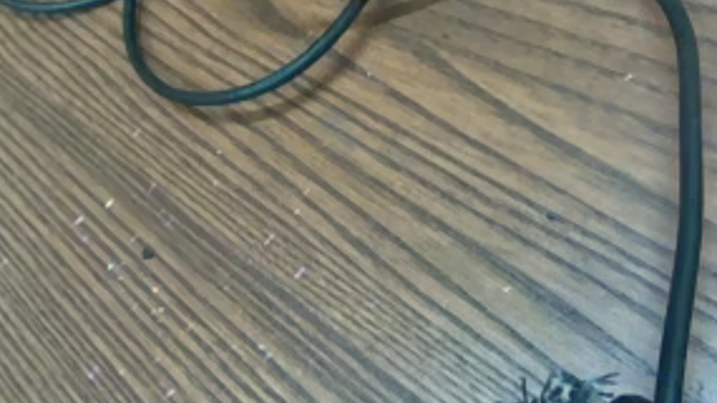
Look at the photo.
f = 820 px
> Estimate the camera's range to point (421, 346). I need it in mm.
Roughly 185 millimeters.
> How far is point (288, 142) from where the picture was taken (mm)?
The camera is 217 millimeters from point (288, 142).
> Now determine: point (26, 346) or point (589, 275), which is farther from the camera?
point (26, 346)
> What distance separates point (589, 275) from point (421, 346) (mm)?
~38 millimeters
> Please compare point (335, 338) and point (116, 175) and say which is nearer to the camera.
Point (335, 338) is closer to the camera.
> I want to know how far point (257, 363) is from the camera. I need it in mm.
It's 195 millimeters away.
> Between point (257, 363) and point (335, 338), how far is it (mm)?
Just about 20 millimeters.
